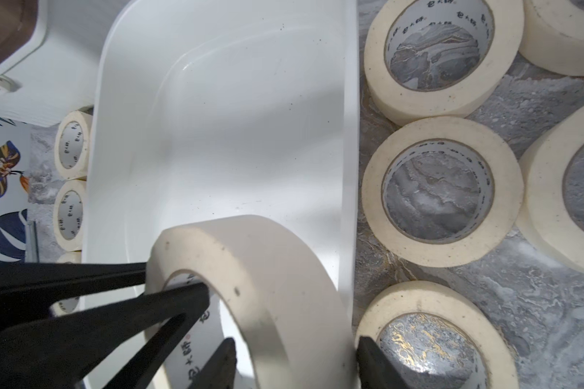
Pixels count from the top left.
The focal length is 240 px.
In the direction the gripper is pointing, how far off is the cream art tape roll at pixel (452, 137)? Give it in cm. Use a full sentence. Moving straight along its axis, the tool tip reaches the level of the cream art tape roll at pixel (452, 137) after 13.9 cm.
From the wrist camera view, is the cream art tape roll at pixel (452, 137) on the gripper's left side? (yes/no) no
